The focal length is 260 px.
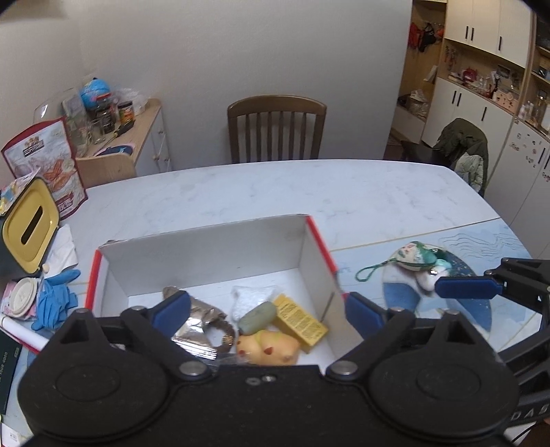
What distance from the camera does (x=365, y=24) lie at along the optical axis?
0.859 meters

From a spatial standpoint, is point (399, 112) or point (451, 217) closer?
point (451, 217)

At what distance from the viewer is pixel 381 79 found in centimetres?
108.9

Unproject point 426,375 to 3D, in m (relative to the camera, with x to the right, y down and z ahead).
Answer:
(0.038, 0.034, 0.047)

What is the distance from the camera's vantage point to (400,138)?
100.45 inches

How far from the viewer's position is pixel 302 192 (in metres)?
0.532

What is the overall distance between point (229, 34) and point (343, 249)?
3.246ft

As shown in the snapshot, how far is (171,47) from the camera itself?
79.5cm

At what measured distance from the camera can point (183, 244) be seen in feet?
0.986

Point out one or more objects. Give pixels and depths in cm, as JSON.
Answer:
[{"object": "white marbled worktop", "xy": [275, 193], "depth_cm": 52.6}, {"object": "red-edged white cardboard box", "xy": [206, 254], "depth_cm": 32.0}, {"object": "crumpled silver foil wrapper", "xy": [197, 322], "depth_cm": 26.5}, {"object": "yellow printed paper carton", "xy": [298, 318], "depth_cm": 29.3}, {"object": "brown slatted wooden chair", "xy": [276, 127], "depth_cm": 111.7}]

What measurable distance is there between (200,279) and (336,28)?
1.208 m

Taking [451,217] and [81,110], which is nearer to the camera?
[451,217]

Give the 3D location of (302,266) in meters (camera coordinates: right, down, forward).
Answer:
(0.047, 0.047, 0.370)

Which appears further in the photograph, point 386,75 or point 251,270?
point 386,75

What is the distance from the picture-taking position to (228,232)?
30.7 cm

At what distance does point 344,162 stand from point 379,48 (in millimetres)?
893

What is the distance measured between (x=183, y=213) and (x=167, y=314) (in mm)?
383

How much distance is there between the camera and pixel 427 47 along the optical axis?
195.5cm
